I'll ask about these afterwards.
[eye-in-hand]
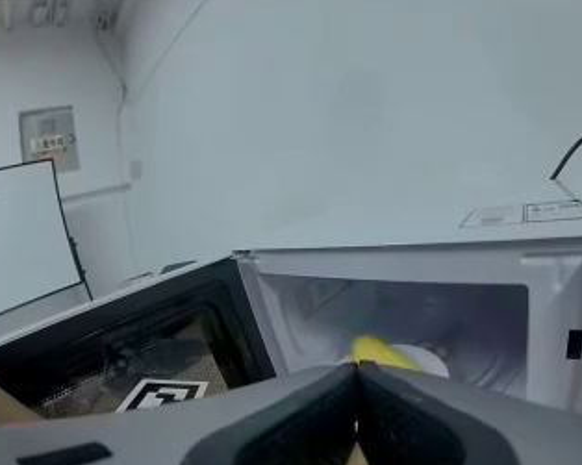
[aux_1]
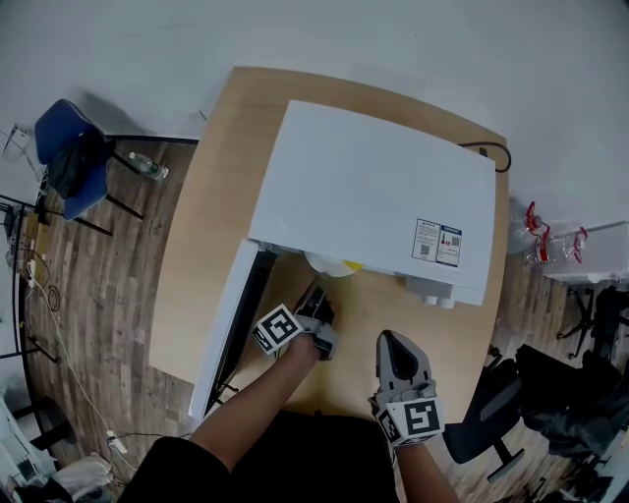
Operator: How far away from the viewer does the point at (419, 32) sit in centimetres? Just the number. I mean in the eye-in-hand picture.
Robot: 54.2
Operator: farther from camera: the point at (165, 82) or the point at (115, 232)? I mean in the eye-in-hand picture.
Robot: point at (115, 232)
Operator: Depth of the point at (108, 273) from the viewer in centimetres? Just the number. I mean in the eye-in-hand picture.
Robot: 211.0
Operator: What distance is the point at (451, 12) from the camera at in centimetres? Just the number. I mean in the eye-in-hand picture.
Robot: 47.3
